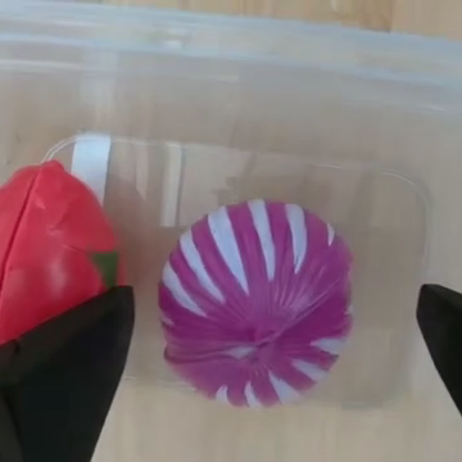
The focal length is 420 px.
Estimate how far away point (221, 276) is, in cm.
10.4
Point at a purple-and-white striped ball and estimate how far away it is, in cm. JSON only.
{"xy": [256, 302], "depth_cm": 10.3}
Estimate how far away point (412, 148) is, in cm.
13.3
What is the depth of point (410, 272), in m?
0.137
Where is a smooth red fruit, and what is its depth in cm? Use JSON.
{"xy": [21, 277], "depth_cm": 9.8}
